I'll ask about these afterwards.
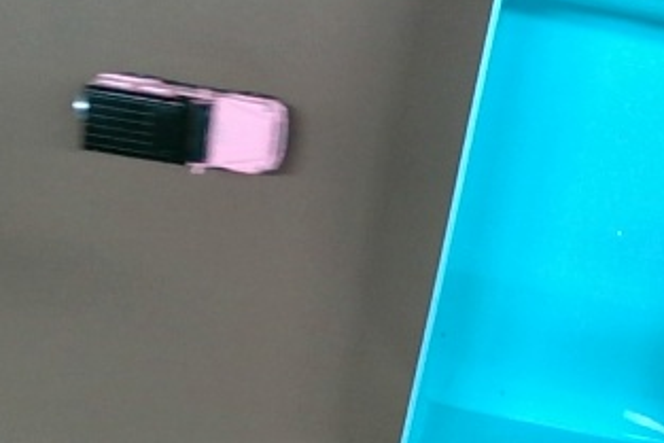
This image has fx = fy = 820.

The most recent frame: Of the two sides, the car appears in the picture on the left.
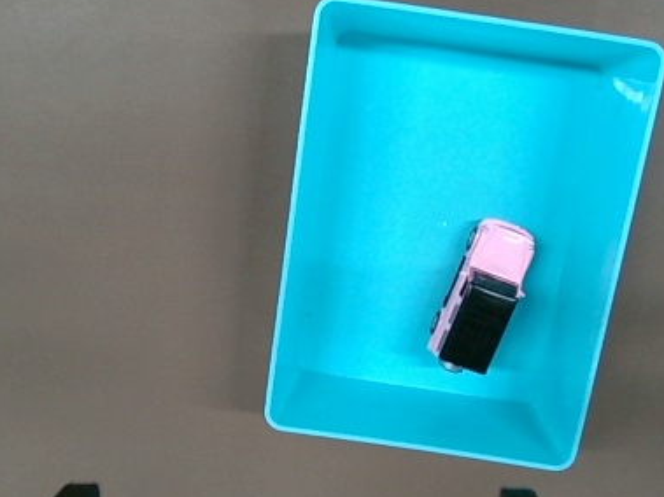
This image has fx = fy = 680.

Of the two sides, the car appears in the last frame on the right.
